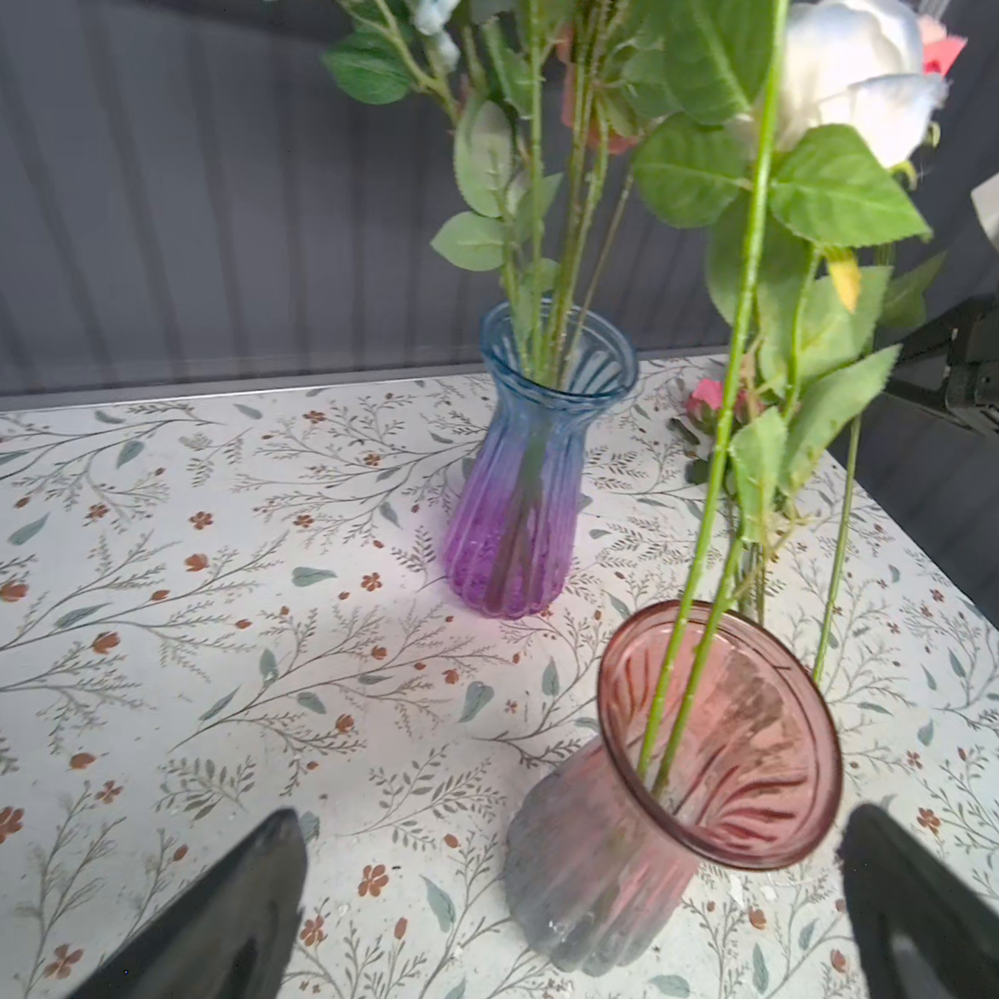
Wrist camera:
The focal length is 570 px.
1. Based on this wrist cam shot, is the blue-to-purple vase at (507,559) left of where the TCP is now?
Yes.
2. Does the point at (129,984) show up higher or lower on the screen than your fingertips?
Lower.
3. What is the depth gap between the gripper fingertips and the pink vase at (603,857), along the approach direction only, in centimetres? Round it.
10 cm.
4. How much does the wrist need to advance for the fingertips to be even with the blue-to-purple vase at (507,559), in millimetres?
302 mm.
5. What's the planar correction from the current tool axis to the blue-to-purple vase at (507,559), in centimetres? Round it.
4 cm left, then 13 cm down.
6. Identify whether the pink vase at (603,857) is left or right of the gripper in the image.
Right.
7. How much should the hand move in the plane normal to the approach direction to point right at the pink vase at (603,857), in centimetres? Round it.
2 cm right, then 16 cm down.
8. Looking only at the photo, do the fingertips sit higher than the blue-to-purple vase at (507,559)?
No.
